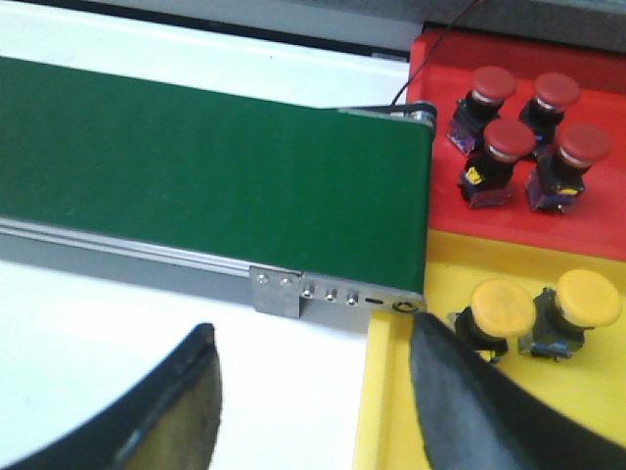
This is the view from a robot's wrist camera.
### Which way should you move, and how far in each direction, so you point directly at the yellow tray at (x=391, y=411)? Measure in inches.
2.0 inches to the right / 6.3 inches down

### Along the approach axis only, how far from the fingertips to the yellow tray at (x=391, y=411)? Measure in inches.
Approximately 6.4 inches

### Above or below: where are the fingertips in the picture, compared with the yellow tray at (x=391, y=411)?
Above

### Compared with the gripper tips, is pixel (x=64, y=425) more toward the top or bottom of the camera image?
Bottom

